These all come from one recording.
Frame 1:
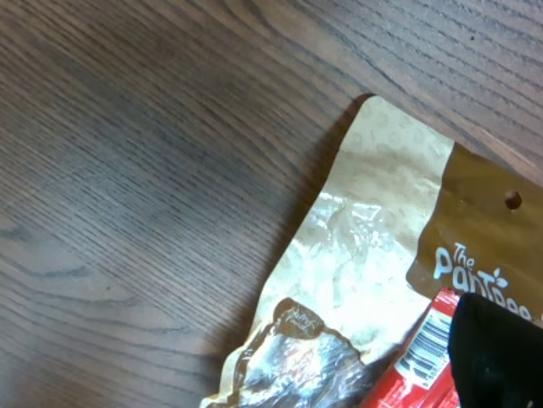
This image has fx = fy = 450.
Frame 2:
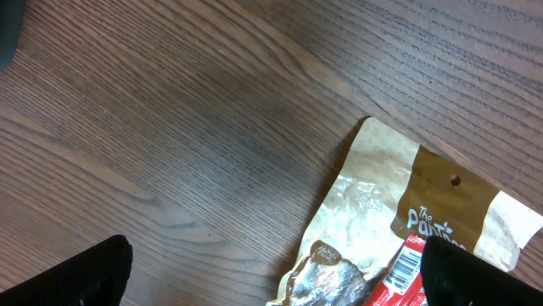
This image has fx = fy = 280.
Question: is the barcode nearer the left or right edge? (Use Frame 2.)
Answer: Right.

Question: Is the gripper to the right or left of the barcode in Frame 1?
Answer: Left.

